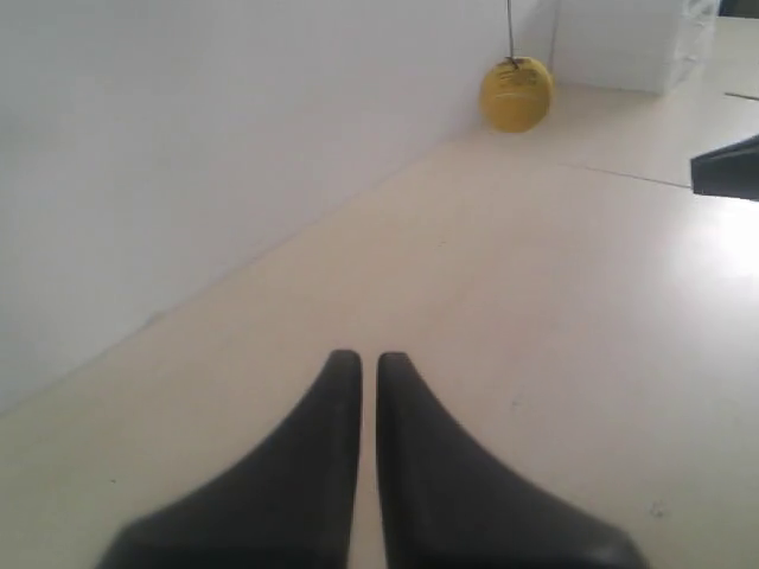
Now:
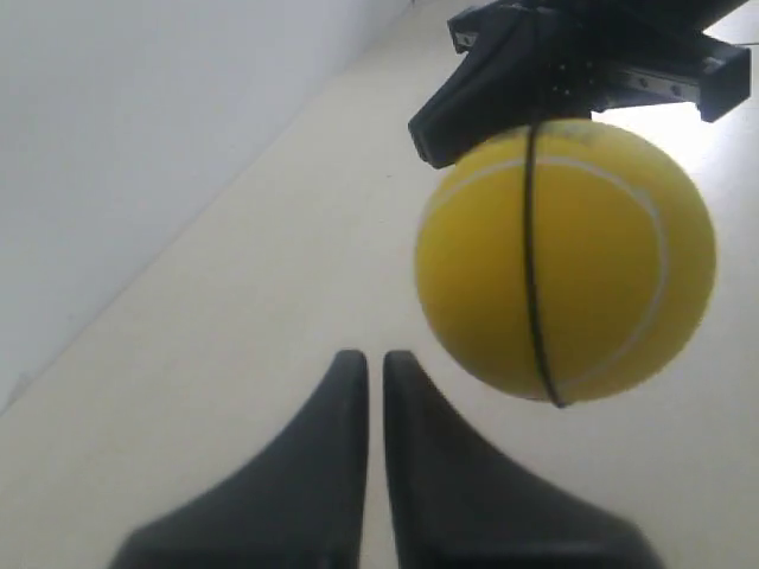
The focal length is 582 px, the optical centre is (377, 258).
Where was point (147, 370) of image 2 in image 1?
[237, 338]
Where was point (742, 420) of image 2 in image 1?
[585, 482]
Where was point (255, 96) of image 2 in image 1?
[370, 153]
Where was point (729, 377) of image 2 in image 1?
[595, 454]
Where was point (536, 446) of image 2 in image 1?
hidden
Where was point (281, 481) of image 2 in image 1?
on the gripper
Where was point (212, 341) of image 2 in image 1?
[282, 331]
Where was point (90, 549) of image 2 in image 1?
[176, 433]
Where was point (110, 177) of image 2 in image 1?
[250, 202]
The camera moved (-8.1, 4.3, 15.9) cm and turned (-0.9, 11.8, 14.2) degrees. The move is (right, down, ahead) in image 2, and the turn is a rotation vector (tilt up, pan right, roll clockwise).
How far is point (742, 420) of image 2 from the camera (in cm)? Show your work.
In image 1: (585, 482)
Lens distortion: small
With the camera's turn undone = (585, 482) rotated by (0.9, -11.8, -14.2) degrees = (501, 419)
Disparity in x = 501 - 742 = -241 px
Pixels from centre = 501 - 377 = 124 px
Depth = (focal length * move right - pixels from centre * move ahead) / disparity = (582 * (-8.1) - 124 * 15.9) / (-241) = (-4714.2 - 1971.6) / (-241) = -6685.8 / (-241) = 27.7 cm
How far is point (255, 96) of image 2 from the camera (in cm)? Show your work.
In image 1: (370, 153)
Lens distortion: small
With the camera's turn undone = (370, 153) rotated by (0.9, -11.8, -14.2) degrees = (221, 161)
Disparity in y = 161 - 96 = 65 px
Pixels from centre = 161 - 258 = -97 px
Depth = (focal length * move down - pixels from centre * move ahead) / disparity = (582 * 4.3 - (-97) * 15.9) / 65 = (2502.6 - (-1542.3)) / 65 = 4044.9 / 65 = 62.2 cm
